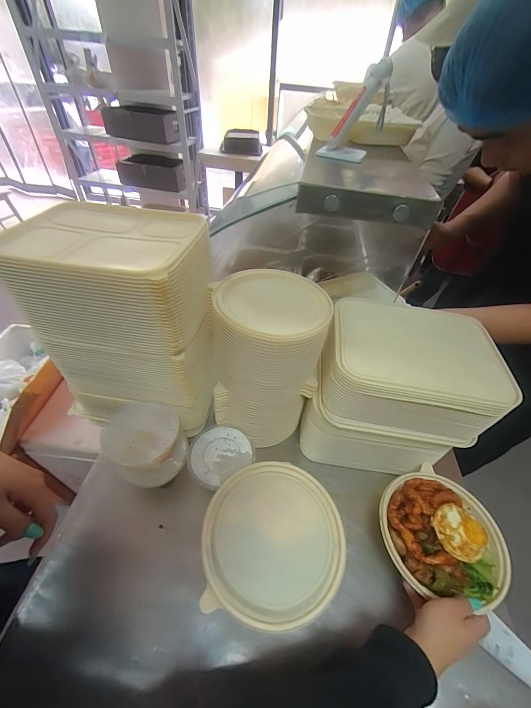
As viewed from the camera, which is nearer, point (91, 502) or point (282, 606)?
point (282, 606)

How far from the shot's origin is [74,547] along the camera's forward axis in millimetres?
448

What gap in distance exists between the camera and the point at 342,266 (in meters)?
1.21

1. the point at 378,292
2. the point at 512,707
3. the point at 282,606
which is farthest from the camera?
the point at 378,292

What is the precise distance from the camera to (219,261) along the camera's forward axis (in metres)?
1.06

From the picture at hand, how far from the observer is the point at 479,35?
0.35m

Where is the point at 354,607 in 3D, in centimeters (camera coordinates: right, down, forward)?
(12.7, 36.5, 41.2)

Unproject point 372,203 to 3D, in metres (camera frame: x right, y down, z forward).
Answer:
(0.152, -0.213, 0.406)

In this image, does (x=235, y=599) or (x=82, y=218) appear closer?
(x=235, y=599)

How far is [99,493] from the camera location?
50.2 cm

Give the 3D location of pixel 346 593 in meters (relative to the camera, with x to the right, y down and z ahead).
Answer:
(0.120, 0.354, 0.424)

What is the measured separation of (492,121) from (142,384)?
0.63m

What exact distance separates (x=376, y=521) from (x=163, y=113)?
283.4cm

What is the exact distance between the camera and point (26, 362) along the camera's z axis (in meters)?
1.23

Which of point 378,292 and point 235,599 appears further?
point 378,292

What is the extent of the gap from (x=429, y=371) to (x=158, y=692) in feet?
1.78

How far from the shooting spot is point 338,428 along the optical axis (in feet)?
1.53

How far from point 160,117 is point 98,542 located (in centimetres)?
274.2

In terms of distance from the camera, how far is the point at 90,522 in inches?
18.67

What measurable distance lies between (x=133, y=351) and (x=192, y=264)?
0.499ft

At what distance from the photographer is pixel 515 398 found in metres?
0.37

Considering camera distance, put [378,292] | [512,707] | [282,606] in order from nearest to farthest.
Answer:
[282,606]
[512,707]
[378,292]

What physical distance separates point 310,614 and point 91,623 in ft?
1.03
